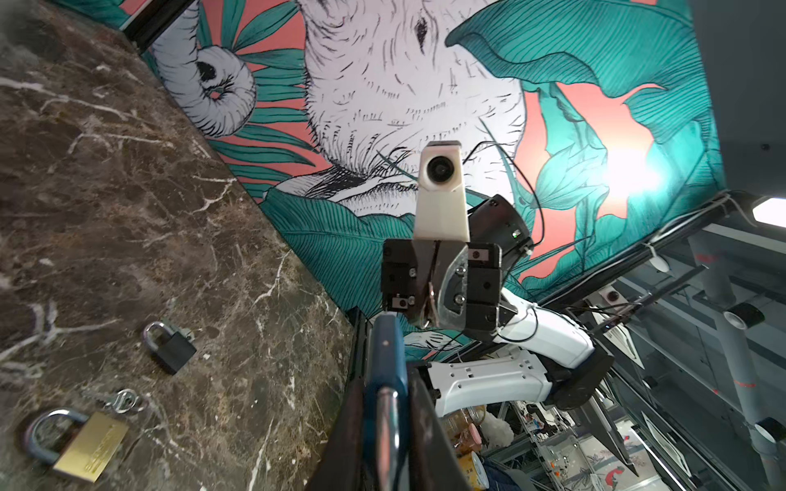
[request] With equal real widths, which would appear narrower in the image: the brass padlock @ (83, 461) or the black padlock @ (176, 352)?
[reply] The black padlock
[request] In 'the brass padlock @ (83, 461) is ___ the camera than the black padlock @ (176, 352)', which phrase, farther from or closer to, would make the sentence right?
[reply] Closer to
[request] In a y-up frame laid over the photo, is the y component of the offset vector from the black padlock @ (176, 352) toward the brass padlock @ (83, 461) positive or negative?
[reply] Negative
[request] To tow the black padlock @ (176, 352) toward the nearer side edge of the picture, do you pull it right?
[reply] No
